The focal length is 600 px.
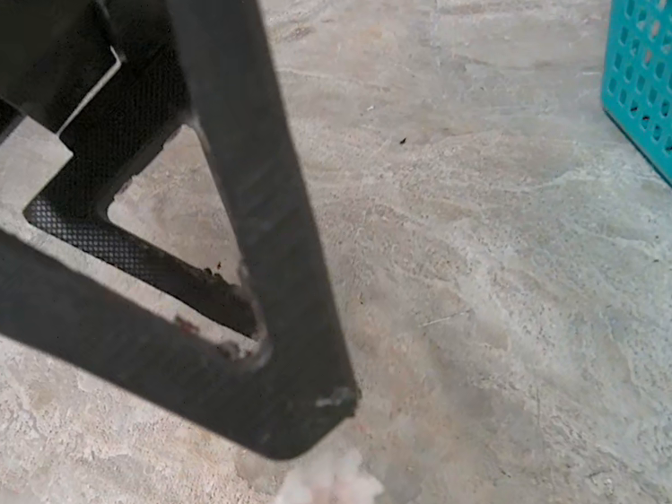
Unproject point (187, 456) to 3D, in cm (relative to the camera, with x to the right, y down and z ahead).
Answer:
(-6.0, 7.6, 22.6)

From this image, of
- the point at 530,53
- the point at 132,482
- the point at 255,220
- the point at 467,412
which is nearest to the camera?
the point at 255,220

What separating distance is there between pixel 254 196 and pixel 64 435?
20.0 cm

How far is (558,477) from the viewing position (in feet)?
0.765

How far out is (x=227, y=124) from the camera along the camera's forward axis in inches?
2.79

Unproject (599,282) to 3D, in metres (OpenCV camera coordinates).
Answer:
(0.121, 0.016, 0.304)

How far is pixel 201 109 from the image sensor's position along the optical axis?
0.069 metres

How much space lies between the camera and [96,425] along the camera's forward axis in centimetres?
23.3

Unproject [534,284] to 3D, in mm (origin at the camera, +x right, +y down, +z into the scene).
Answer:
(91, 17, 301)

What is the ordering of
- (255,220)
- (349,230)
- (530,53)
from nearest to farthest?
(255,220) < (349,230) < (530,53)

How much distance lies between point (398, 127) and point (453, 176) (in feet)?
0.165

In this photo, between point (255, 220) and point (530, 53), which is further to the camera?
point (530, 53)

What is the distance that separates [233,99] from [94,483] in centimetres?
19.5

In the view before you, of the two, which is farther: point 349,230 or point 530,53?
point 530,53

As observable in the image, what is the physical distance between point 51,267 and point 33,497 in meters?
0.182

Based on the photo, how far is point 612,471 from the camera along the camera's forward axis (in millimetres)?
237

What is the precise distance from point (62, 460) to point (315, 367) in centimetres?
18.7

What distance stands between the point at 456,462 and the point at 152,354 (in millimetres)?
184

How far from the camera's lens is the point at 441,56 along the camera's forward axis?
0.438m

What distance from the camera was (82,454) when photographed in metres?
0.223

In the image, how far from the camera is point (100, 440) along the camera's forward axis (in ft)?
0.748

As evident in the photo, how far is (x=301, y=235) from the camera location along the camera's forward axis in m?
0.077
